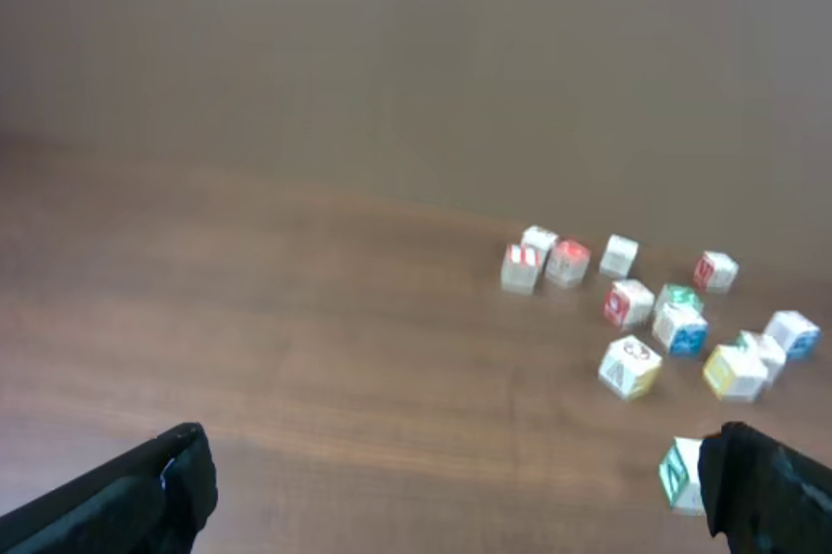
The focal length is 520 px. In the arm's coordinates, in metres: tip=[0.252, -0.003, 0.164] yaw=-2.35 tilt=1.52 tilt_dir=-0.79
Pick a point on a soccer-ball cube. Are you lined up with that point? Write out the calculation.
Soccer-ball cube: at (630, 298)
Where the gripper would land if lowered vertically: below the picture
Error right in the picture ≈ 0.177 m
Error up in the picture ≈ 0.325 m
Picture right, in the arm's axes = (cos(yaw), sin(yaw)) = (cos(-2.35), sin(-2.35)) = (-0.703, -0.711)
Picture up, in the arm's axes = (-sin(yaw), cos(yaw)) = (0.711, -0.703)
Move = error right · picture right + error up · picture up = 0.177 · (-0.703, -0.711) + 0.325 · (0.711, -0.703) = (0.107, -0.354) m
Target = tip + move = (0.252, -0.003) + (0.107, -0.354) = (0.359, -0.357) m
Length of the move = √(0.107² + (-0.354)²) = 0.370 m
Lined up (within 0.02 m)? 0.370 ≥ 0.02, so no
